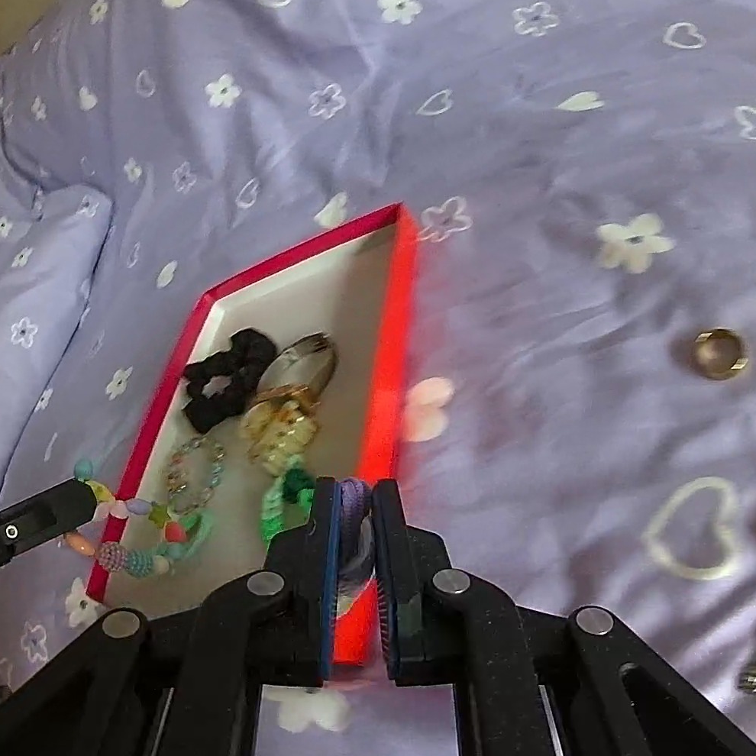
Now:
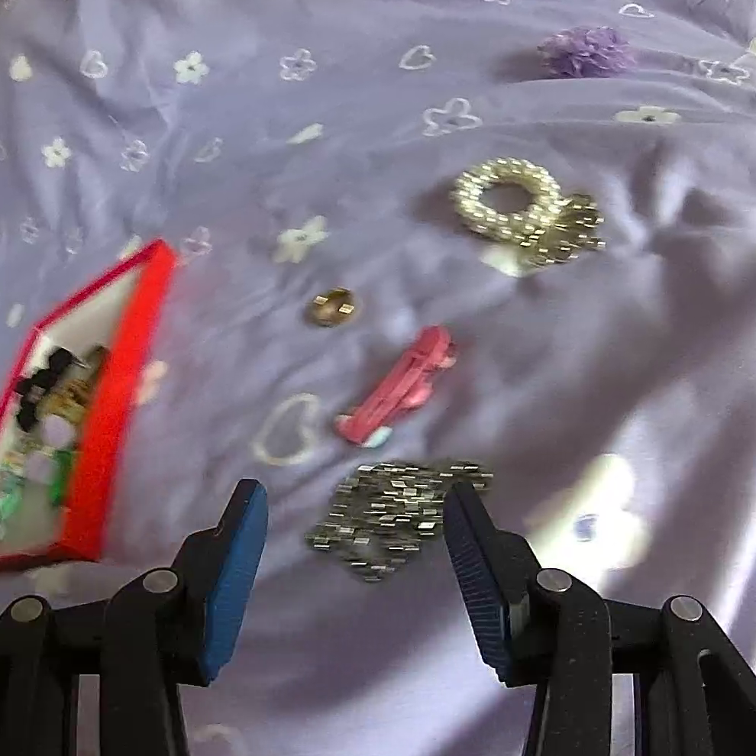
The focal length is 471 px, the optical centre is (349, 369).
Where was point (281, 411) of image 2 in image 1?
[681, 498]
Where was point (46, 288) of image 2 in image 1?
[209, 246]
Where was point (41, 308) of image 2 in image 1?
[208, 269]
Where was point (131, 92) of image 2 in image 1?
[324, 26]
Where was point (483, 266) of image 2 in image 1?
out of view
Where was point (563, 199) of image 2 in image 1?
out of view
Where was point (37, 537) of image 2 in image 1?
hidden
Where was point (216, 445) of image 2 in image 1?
[577, 532]
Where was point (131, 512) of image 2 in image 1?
hidden
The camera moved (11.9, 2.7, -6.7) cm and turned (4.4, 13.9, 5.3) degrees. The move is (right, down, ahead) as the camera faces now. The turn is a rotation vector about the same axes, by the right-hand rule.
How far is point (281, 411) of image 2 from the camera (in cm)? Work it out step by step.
Same point in image 1: (681, 498)
Lens distortion: too large to triangulate
Depth ≈ 22.0 cm
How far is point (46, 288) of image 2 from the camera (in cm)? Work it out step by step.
Same point in image 1: (209, 246)
Lens distortion: too large to triangulate
Depth ≈ 54.0 cm
